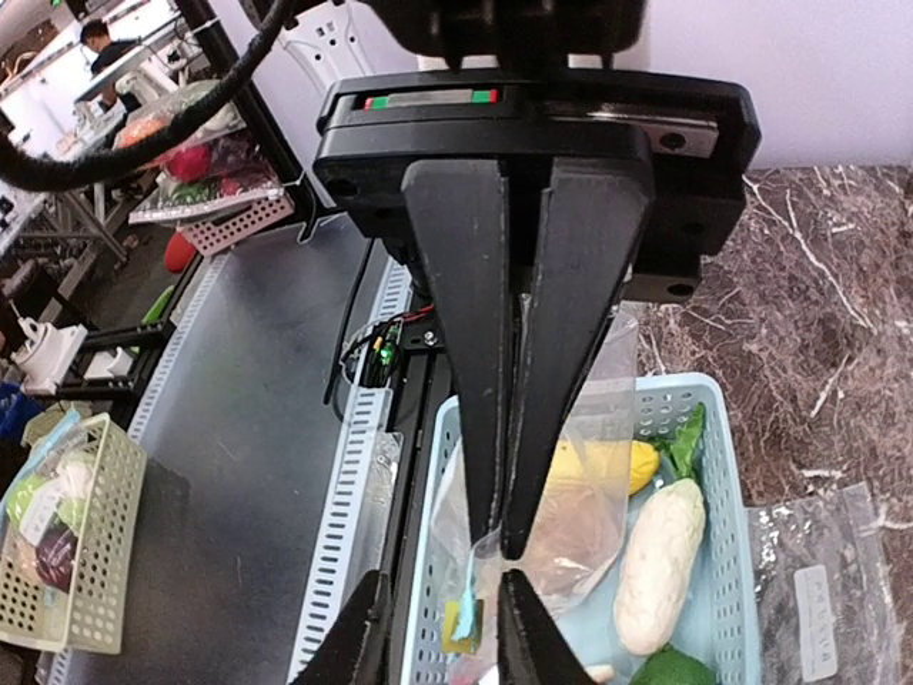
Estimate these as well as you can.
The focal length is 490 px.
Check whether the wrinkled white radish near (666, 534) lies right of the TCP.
yes
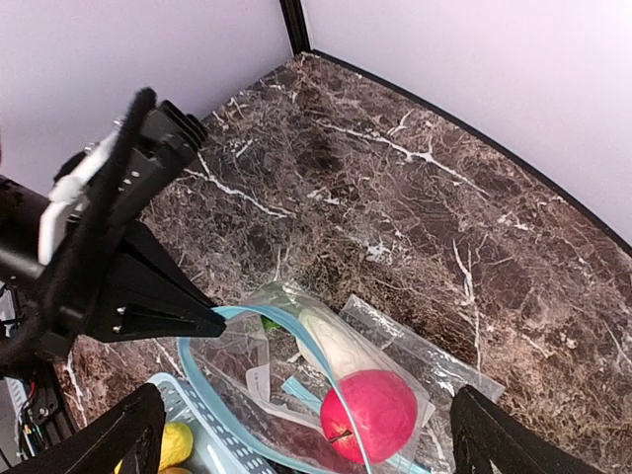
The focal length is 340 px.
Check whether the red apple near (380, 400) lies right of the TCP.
yes
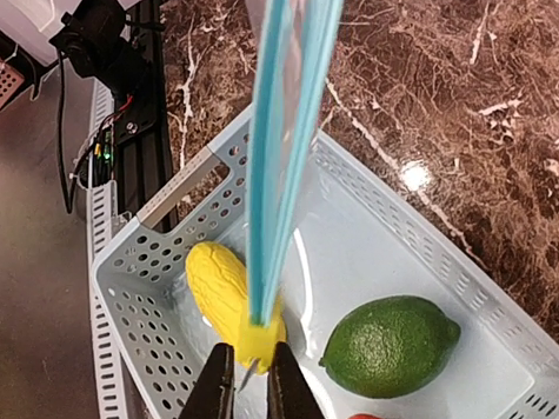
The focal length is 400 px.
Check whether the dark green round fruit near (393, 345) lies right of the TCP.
yes
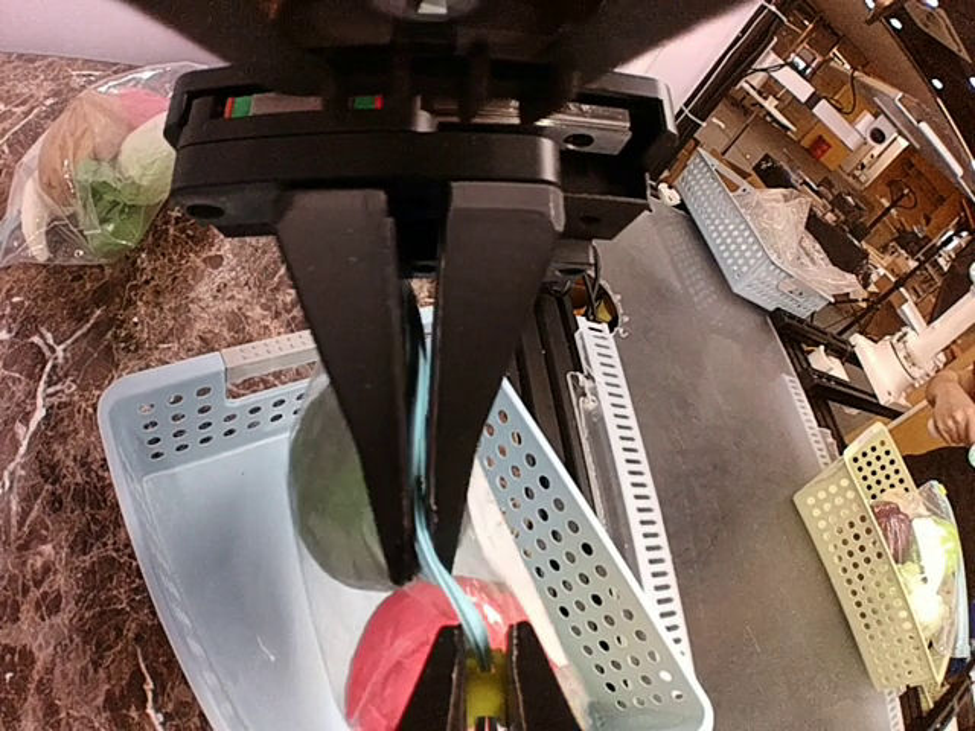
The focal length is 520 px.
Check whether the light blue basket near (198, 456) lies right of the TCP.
no
